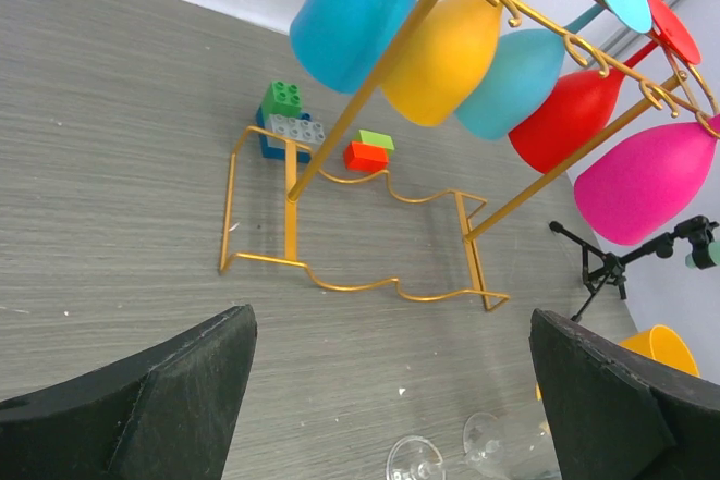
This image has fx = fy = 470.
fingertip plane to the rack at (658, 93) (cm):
27
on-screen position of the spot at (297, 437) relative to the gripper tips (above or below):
below
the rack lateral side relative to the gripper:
right
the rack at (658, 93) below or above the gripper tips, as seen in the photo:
above
